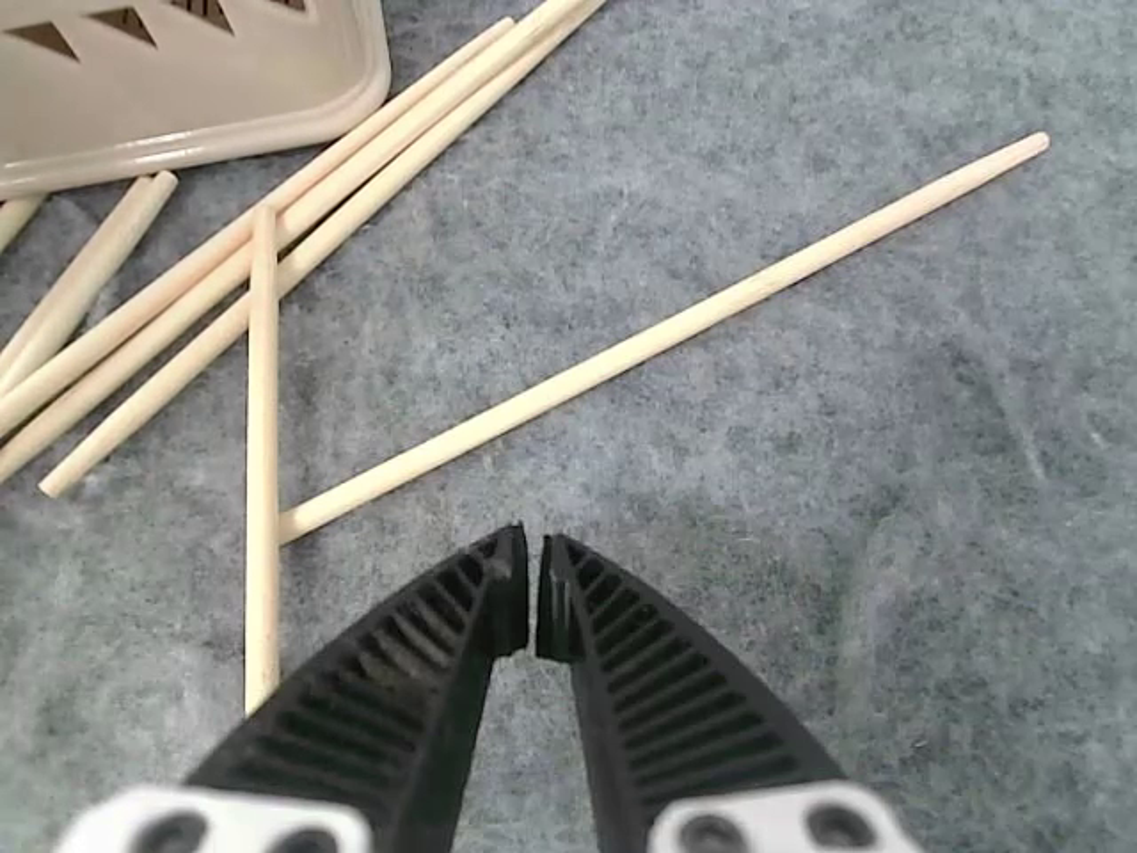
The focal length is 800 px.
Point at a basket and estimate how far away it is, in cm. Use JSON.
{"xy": [116, 89], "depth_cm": 17.5}
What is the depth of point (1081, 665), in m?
0.14
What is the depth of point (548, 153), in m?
0.19
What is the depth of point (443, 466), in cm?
16.3
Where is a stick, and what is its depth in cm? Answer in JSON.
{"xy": [530, 404], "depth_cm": 16.6}
